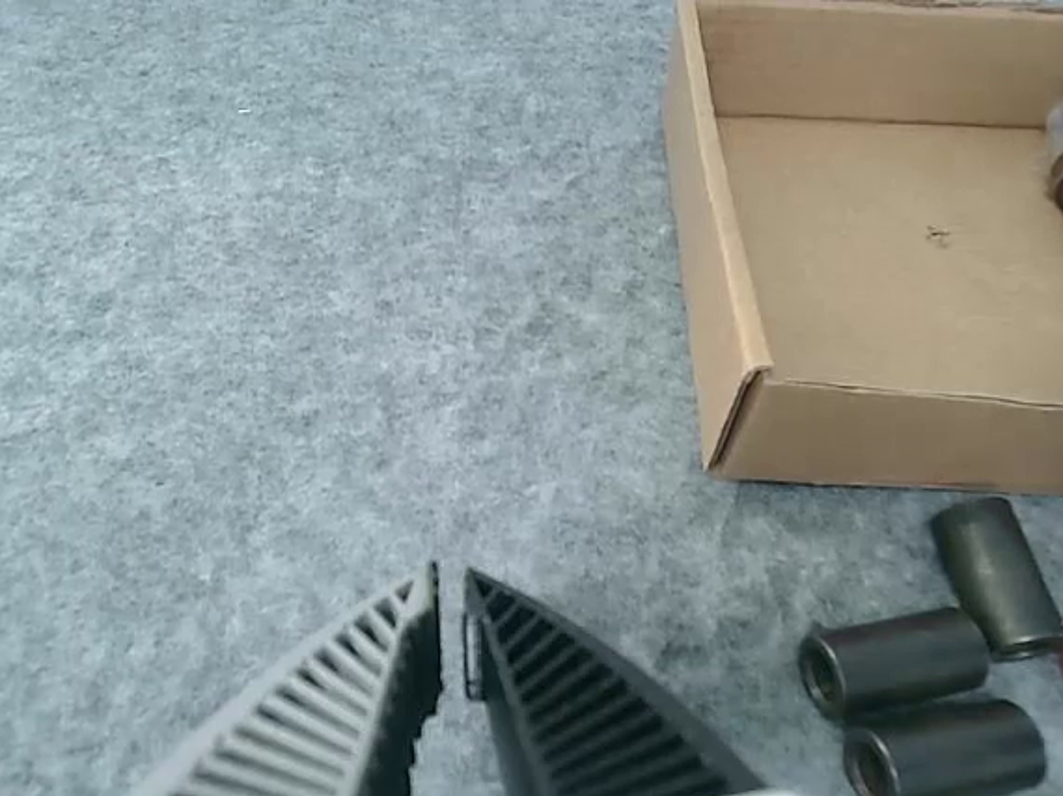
**Can you estimate how wide the sleeves @ (x=894, y=662) actually is (centimetres)?**
Roughly 1.7 centimetres

**From the camera, how far is the sleeves @ (x=894, y=662) (centimetres)?**
Roughly 17.3 centimetres

**Taking depth into account, what's the distance between the cardboard box @ (x=909, y=439) and the sleeves @ (x=894, y=662) (centimetres)?**
Roughly 5.4 centimetres

